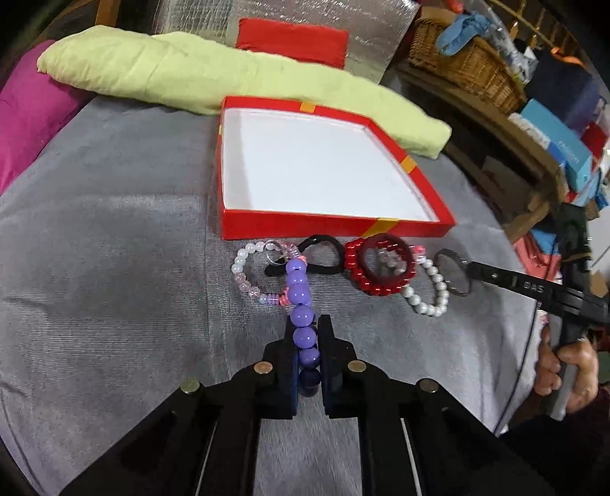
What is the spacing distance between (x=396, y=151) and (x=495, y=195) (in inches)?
24.09

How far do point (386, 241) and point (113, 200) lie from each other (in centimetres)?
25.0

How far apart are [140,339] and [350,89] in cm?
52.7

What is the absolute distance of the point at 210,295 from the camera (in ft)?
0.461

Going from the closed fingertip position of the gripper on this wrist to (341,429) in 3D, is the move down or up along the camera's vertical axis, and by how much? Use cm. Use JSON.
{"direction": "down", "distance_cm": 6.6}

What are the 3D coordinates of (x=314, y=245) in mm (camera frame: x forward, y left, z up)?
(190, -8, 13)

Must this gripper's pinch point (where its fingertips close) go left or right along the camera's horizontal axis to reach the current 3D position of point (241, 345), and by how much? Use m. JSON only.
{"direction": "left", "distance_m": 0.037}

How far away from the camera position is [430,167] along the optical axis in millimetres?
444

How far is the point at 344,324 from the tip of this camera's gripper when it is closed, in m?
0.037

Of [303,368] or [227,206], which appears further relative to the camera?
[227,206]

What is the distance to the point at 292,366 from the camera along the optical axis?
0.080 m

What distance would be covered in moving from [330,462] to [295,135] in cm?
34.9

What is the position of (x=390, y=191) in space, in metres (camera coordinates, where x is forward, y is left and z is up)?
(0.273, -0.109, 0.089)

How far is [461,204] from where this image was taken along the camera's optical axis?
0.382 metres

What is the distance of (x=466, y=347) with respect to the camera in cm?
17.3

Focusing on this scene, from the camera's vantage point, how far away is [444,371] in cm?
15.2

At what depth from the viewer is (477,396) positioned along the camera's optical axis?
0.147m

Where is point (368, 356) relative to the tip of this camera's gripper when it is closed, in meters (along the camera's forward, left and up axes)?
(0.014, -0.044, -0.029)

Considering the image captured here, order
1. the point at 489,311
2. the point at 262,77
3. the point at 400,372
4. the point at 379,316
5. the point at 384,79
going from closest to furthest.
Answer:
the point at 400,372 → the point at 379,316 → the point at 489,311 → the point at 262,77 → the point at 384,79

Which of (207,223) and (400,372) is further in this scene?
(207,223)

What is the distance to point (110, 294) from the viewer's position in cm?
11.4

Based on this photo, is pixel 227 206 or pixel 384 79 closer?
pixel 227 206

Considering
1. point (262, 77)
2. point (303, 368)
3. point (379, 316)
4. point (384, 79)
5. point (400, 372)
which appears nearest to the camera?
point (303, 368)

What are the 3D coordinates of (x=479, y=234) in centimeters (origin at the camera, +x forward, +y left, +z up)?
(33.2, -31.3, 4.9)

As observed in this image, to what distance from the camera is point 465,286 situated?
0.731ft

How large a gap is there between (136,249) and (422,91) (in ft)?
4.028

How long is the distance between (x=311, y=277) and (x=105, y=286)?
0.495 feet
